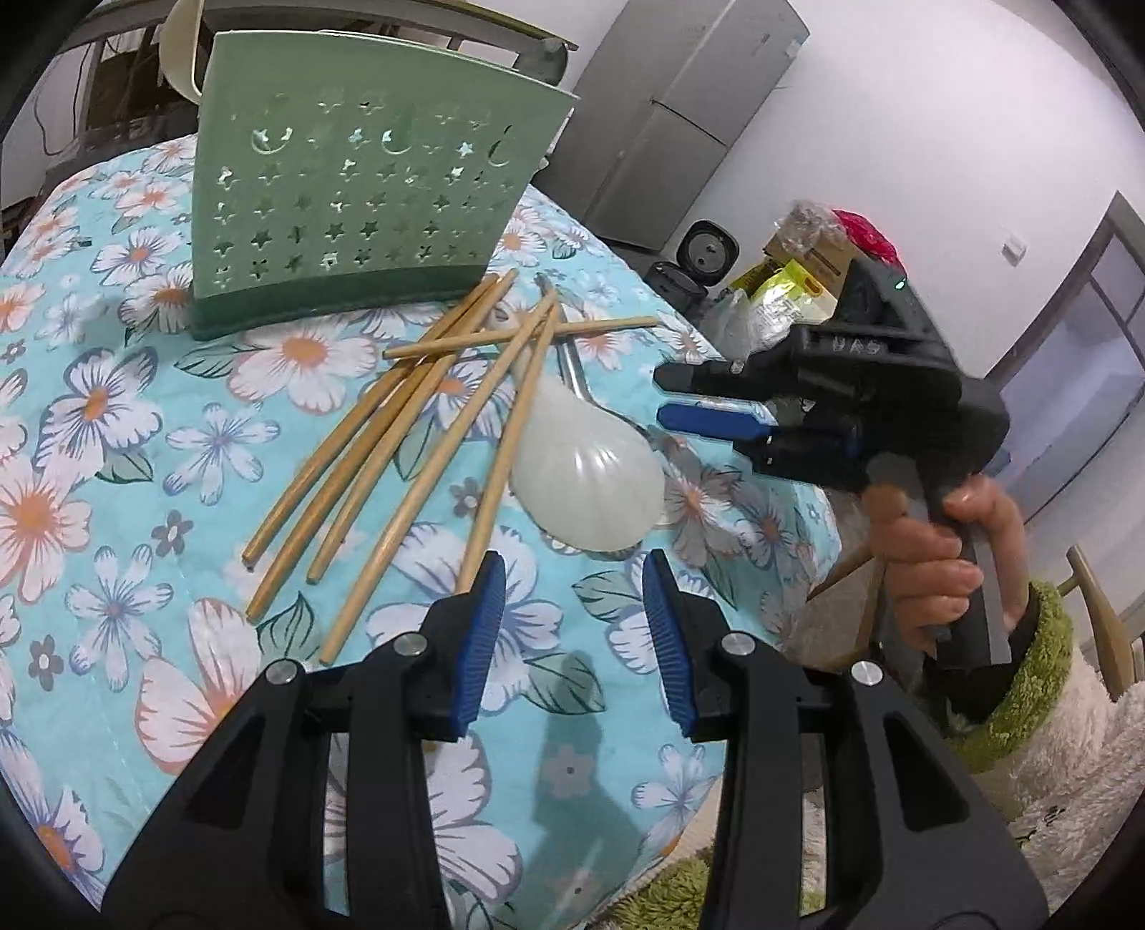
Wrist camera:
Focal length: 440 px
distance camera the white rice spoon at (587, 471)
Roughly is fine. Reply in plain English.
The depth of the white rice spoon at (587, 471) is 7 in.
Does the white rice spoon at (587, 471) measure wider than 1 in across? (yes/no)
yes
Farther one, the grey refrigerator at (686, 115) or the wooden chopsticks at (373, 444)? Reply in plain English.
Measured from the camera, the farther of the grey refrigerator at (686, 115) and the wooden chopsticks at (373, 444) is the grey refrigerator.
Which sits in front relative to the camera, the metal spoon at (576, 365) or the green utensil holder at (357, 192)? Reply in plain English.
The metal spoon at (576, 365) and the green utensil holder at (357, 192) differ in depth, and the closer of them is the green utensil holder.
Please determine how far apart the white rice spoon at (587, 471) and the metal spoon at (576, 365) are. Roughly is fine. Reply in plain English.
Between the white rice spoon at (587, 471) and the metal spoon at (576, 365), the distance is 4 in.
